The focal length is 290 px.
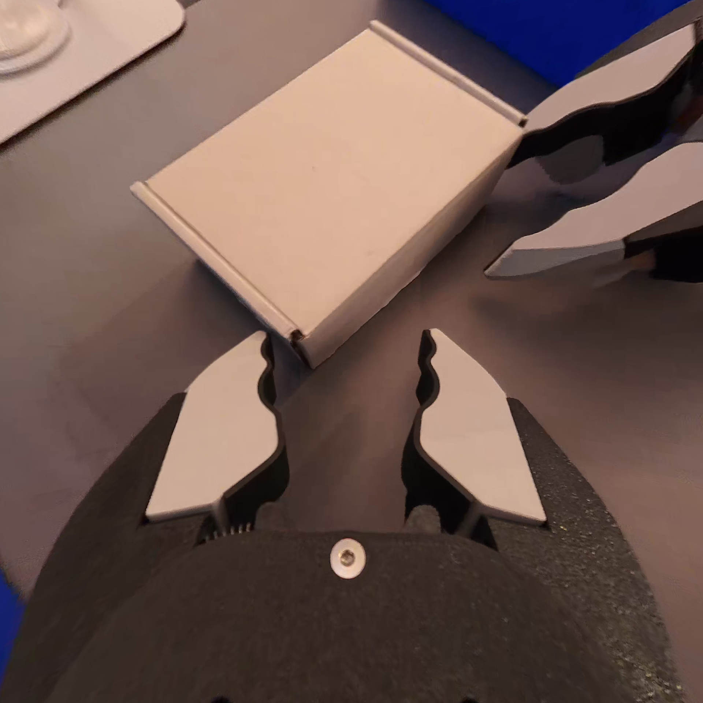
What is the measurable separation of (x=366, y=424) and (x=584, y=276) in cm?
16.1

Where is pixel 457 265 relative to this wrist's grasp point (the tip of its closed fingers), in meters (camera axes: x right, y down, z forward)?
(0.067, -0.045, 0.038)

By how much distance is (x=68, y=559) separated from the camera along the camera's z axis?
0.170 ft

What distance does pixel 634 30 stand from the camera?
175 mm

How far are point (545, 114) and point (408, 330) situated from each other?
130 mm

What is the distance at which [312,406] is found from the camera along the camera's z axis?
0.158 metres

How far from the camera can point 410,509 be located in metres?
0.144

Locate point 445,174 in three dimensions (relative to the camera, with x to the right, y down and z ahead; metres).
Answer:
(0.043, -0.081, 0.134)

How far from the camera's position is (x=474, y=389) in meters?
0.093

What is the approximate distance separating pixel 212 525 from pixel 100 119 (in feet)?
0.968

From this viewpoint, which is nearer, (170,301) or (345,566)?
(345,566)

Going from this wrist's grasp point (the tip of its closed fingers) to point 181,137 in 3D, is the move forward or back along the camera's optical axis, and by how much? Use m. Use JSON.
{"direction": "forward", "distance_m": 0.064}

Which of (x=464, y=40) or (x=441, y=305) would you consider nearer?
(x=441, y=305)

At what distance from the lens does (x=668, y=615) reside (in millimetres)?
133

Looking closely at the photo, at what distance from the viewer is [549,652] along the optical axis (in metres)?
0.040

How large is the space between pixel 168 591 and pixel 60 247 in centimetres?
23.0

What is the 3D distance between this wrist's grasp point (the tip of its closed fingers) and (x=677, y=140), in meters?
0.283

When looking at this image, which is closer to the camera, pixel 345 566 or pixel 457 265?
pixel 345 566

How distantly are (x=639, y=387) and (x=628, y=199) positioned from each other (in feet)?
0.336

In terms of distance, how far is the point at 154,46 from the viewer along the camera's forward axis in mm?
233

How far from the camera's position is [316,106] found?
0.145 meters

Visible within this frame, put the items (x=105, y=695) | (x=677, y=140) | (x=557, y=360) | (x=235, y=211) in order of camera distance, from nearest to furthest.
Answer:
(x=105, y=695), (x=235, y=211), (x=557, y=360), (x=677, y=140)

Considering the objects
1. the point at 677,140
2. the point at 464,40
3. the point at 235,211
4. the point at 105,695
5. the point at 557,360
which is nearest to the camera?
the point at 105,695

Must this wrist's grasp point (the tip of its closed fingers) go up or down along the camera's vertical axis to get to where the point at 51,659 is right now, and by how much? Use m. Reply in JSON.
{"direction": "down", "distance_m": 0.052}

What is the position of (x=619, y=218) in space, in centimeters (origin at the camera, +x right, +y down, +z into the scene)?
(10.9, -5.4, 12.0)

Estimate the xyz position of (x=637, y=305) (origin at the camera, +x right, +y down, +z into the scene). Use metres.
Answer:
(0.170, -0.027, 0.175)

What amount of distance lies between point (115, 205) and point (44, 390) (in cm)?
12.1
